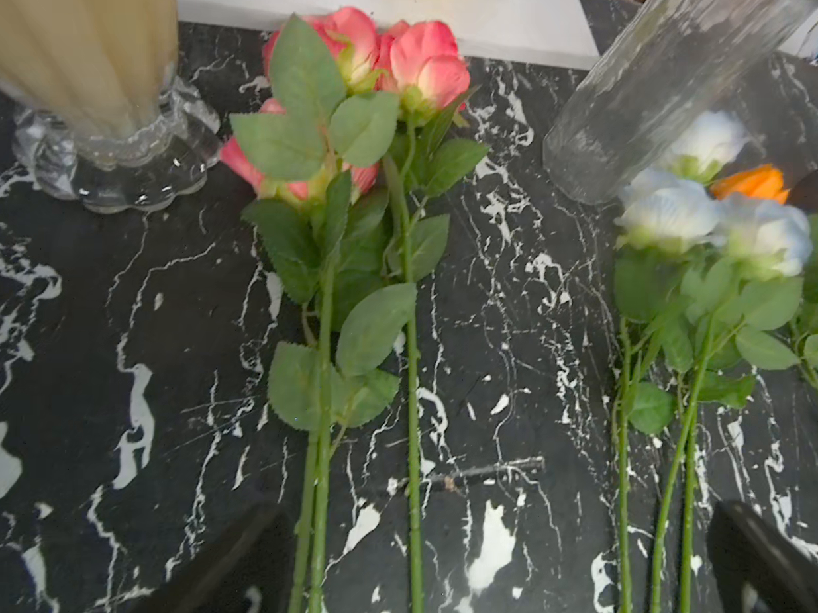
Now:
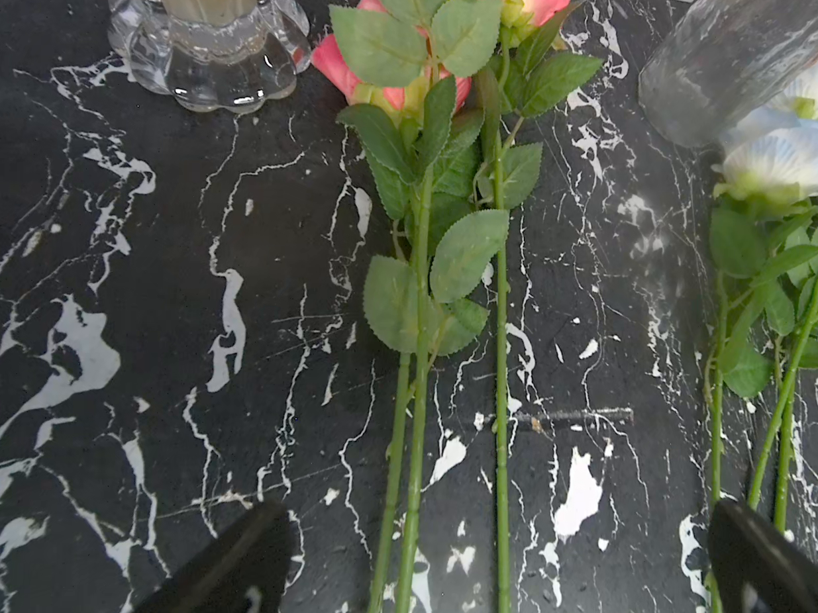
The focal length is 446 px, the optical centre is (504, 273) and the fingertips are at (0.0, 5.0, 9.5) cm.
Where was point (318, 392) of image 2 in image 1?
[229, 476]
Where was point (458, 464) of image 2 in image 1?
[372, 532]
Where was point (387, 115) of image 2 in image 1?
[292, 206]
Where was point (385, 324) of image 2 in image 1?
[291, 406]
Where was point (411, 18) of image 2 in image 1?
[311, 118]
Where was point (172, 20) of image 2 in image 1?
[74, 134]
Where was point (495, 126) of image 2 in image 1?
[401, 205]
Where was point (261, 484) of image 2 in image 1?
[170, 576]
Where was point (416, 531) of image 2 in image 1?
[320, 608]
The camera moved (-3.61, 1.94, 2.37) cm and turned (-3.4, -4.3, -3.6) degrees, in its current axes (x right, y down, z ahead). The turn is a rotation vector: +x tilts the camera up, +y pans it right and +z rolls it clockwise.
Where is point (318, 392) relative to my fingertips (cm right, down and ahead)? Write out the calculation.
Same point in image 1: (229, 476)
Lens distortion: small
With the camera's turn undone = (229, 476) rotated by (3.4, 4.3, 3.6) degrees = (268, 422)
Shift in x = 268 - 318 = -50 px
Pixels from centre = 268 - 504 = -236 px
Depth = (focal length * move right - pixels from centre * move ahead) / shift = (446 * (-3.61) - (-236) * 2.37) / (-50) = (-1610.06 - (-559.32)) / (-50) = -1050.74 / (-50) = 21.0 cm
Right of the camera ≈ -8.7 cm
Down from the camera ≈ 5.2 cm
From the fingertips = (right, down, depth) - fingertips = (-8.7, 5.2, 21.0) - (0.0, 5.0, 9.5) = (-8.7, 0.2, 11.5) cm
Between the fingers? no
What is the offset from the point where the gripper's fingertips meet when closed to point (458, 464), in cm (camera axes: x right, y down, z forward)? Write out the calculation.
Same point in image 1: (372, 532)
Lens distortion: small
With the camera's turn undone = (372, 532) rotated by (3.4, 4.3, 3.6) degrees = (397, 486)
Shift in x = 397 - 458 = -61 px
Pixels from centre = 397 - 504 = -107 px
Depth = (focal length * move right - pixels from centre * move ahead) / shift = (446 * (-3.61) - (-107) * 2.37) / (-61) = (-1610.06 - (-253.59)) / (-61) = -1356.47 / (-61) = 22.2 cm
Right of the camera ≈ -2.3 cm
Down from the camera ≈ 9.0 cm
From the fingertips = (right, down, depth) - fingertips = (-2.3, 9.0, 22.2) - (0.0, 5.0, 9.5) = (-2.3, 4.0, 12.7) cm
Between the fingers? no
